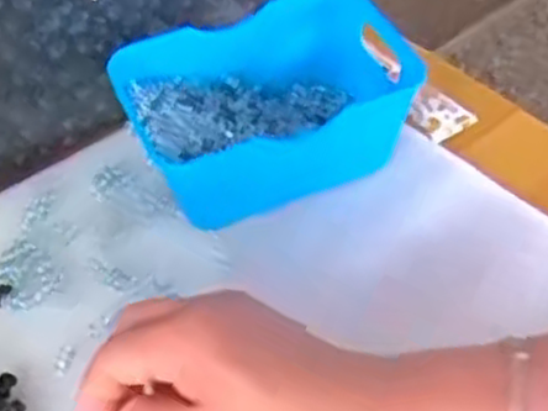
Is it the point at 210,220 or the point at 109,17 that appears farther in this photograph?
the point at 109,17

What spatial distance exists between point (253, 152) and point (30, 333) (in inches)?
5.62

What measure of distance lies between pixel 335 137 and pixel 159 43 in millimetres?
117

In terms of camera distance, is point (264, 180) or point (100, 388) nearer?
point (100, 388)

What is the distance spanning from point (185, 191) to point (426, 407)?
190 millimetres

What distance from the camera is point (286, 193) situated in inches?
19.60

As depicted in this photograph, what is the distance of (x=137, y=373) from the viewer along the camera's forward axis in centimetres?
36.3

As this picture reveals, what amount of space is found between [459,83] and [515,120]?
4.3 centimetres

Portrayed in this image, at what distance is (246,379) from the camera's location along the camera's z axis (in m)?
0.341

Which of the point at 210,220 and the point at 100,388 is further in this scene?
the point at 210,220

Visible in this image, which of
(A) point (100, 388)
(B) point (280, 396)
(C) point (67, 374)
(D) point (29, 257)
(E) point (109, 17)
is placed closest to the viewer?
(B) point (280, 396)

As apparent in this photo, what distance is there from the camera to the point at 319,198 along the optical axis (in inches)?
19.90

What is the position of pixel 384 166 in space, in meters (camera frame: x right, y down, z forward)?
(0.060, -0.022, 0.505)

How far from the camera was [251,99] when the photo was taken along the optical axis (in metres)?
0.536

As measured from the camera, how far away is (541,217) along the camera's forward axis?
49.1cm

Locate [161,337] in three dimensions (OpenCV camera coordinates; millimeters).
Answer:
(-44, 52, 362)

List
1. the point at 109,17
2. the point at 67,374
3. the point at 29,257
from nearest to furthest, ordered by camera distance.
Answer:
the point at 67,374 < the point at 29,257 < the point at 109,17

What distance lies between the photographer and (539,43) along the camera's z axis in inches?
54.57

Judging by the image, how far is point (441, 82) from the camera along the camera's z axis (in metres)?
0.572

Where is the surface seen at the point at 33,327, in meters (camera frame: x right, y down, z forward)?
(-0.120, 0.061, 0.462)

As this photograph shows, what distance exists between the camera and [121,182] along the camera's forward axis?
522 mm

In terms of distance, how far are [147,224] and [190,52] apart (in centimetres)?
10.2

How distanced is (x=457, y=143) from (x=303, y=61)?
0.341 ft
